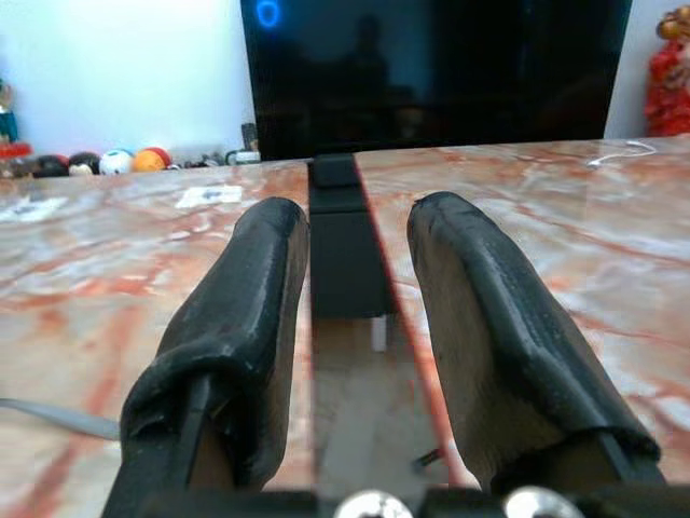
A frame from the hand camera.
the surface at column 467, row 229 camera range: 7.8 centimetres
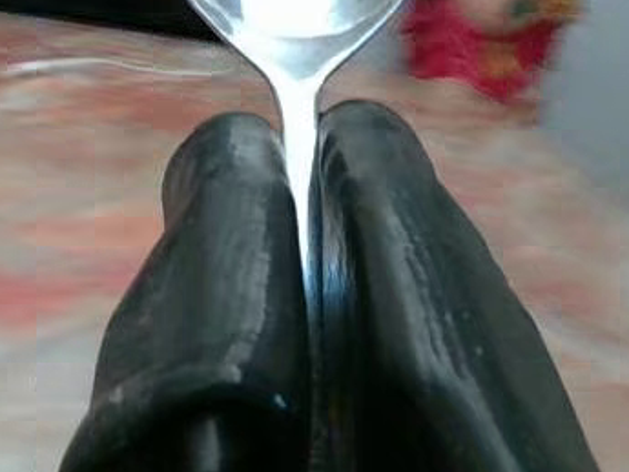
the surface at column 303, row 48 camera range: 11.0 centimetres
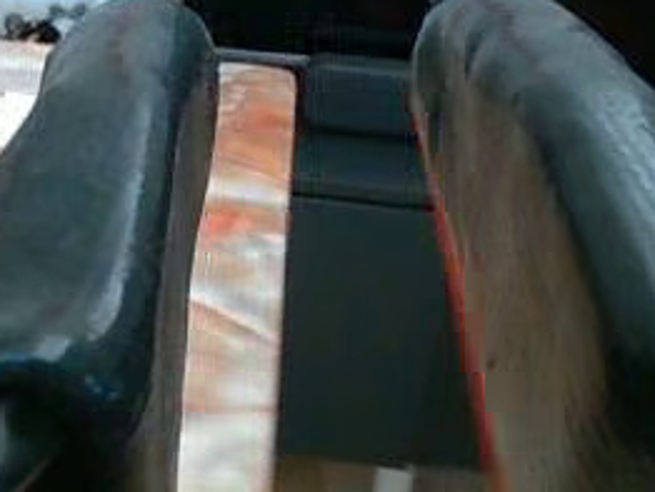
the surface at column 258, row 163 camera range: 65.7 centimetres
